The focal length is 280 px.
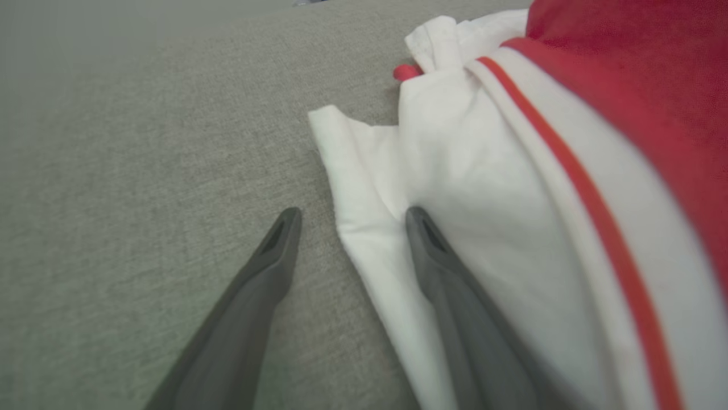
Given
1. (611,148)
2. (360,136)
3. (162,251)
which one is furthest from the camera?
(360,136)

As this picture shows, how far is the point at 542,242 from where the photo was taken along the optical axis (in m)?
0.072

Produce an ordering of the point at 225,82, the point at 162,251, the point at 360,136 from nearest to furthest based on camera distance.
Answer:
the point at 162,251 < the point at 360,136 < the point at 225,82

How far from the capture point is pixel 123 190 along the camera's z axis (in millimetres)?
105

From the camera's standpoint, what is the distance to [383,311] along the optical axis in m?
0.082

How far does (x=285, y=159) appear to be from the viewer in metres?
0.113

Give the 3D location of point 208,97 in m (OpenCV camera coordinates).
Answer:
(-0.076, -0.049, 0.136)

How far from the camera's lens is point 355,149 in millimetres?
107

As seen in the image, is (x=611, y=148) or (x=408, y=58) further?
(x=408, y=58)

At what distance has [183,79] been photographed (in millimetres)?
146

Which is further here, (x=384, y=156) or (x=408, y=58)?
(x=408, y=58)

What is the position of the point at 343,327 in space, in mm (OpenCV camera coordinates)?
(-6, 38, 81)

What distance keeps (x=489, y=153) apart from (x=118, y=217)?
5.10 inches

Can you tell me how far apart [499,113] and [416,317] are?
69mm

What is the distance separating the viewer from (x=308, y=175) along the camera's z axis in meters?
0.109

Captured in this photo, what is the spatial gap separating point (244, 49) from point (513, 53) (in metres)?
0.146

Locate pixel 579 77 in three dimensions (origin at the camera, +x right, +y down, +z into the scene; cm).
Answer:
(6.8, -3.8, 8.5)

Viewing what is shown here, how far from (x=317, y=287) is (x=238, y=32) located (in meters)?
0.177

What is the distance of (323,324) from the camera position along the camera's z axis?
82mm

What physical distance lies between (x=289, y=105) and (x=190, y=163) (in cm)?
5.0

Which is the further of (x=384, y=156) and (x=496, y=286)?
(x=384, y=156)

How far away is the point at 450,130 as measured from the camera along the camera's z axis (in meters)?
0.095
